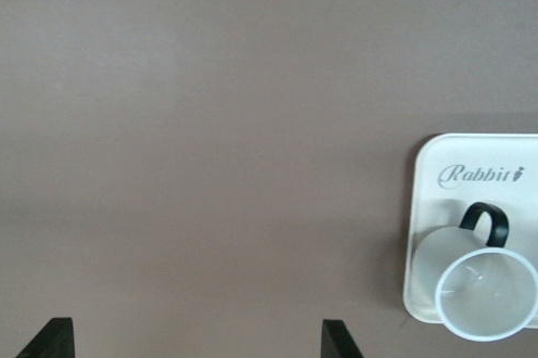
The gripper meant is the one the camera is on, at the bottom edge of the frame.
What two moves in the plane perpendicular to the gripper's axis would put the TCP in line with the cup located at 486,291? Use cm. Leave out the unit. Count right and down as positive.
(29.9, 8.2)
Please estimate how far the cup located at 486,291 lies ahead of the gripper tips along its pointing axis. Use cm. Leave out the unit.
28.9
